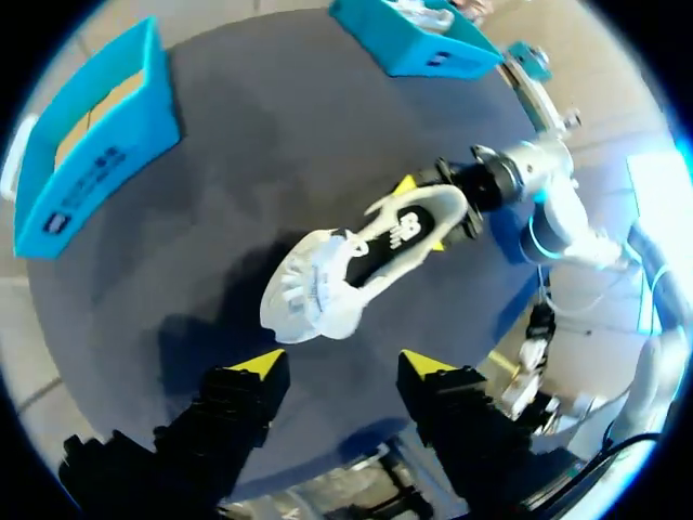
Calculate the distance from pixel [271, 191] to the shoe at [358, 265]. -> 16.3 cm
In this picture, how far from the camera is the shoe at [358, 265]? -> 32.7 cm
How far into the scene is pixel [212, 284], counting from the camera? -> 27.3 cm
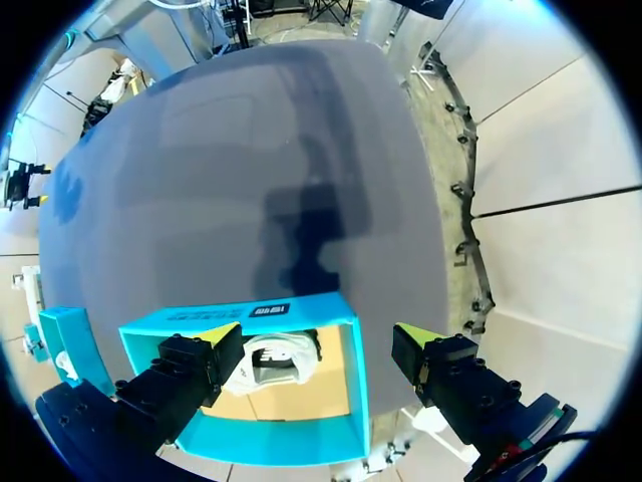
Calculate the distance from the open teal shoebox at [300, 309] to the white shoe at [275, 362]. -> 11.6 cm
In this picture, how far from the camera is pixel [438, 356]? -> 6.5 cm
How far into the scene is pixel [312, 301], counting from the camera? -> 31.6 cm
